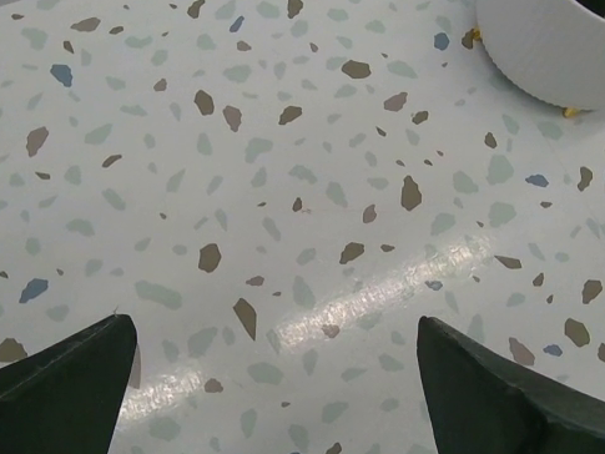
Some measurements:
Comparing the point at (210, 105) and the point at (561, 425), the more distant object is the point at (210, 105).
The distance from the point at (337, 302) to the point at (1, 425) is 23.8 cm.
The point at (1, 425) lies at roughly 8.0 cm from the camera.
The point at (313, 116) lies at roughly 34.6 cm from the camera.
